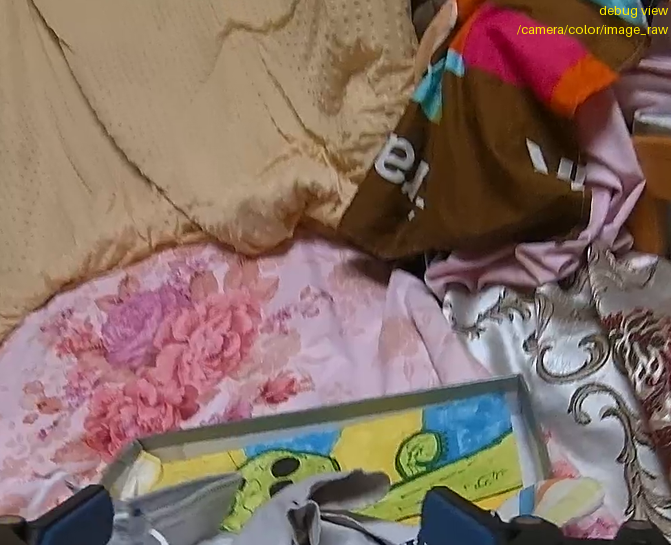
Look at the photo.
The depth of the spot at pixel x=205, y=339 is 602 millimeters.
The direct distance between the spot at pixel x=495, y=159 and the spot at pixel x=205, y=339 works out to 390 millimeters.
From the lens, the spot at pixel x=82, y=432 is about 489 millimeters away.
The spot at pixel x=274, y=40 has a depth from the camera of 884 millimeters.
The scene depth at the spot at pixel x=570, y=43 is 409 millimeters.
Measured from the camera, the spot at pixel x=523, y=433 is 318 millimeters away.
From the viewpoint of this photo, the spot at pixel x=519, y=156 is 439 millimeters away.
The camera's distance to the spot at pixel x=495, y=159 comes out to 439 millimeters.
